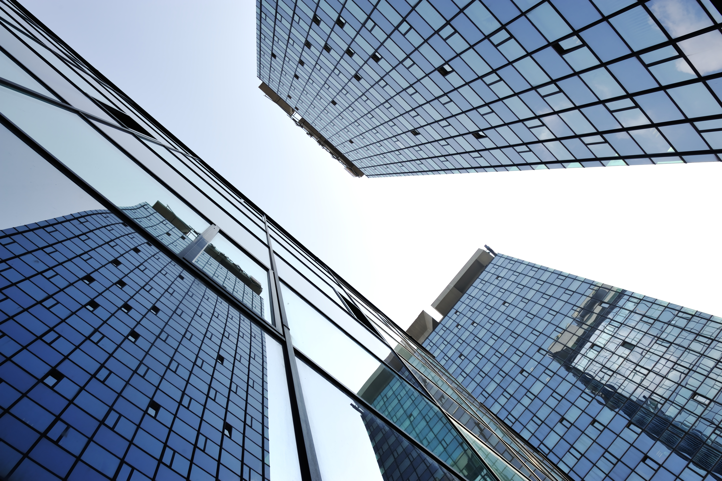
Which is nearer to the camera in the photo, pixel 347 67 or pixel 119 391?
pixel 119 391

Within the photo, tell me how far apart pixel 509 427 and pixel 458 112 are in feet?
119

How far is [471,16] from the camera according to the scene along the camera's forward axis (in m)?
17.0

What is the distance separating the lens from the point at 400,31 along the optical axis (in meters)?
21.7

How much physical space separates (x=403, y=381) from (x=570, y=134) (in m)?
17.7

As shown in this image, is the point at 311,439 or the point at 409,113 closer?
the point at 311,439

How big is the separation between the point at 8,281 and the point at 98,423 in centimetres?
1418

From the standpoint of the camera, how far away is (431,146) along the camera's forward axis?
1394 inches

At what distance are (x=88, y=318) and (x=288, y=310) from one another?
1213 cm

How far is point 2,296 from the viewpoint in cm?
1251

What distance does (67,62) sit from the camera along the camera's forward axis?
36.9 ft

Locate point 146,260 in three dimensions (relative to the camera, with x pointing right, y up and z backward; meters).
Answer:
(-16.20, -1.52, -28.25)

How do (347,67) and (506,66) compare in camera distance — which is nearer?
(506,66)

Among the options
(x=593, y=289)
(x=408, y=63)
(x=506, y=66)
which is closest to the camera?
(x=506, y=66)

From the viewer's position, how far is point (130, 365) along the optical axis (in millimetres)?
10422

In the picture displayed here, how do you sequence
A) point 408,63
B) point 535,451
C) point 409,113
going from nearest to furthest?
point 408,63, point 409,113, point 535,451

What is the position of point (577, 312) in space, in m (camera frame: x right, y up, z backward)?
(28.59, -9.55, -49.47)

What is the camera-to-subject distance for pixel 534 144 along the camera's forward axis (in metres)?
23.2

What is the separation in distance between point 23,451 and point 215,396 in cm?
1612

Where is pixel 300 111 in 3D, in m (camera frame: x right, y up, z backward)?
(-10.06, 21.30, -61.78)

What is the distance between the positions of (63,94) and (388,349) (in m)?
9.60

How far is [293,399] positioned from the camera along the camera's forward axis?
328 centimetres

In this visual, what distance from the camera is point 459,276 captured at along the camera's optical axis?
78.4 meters
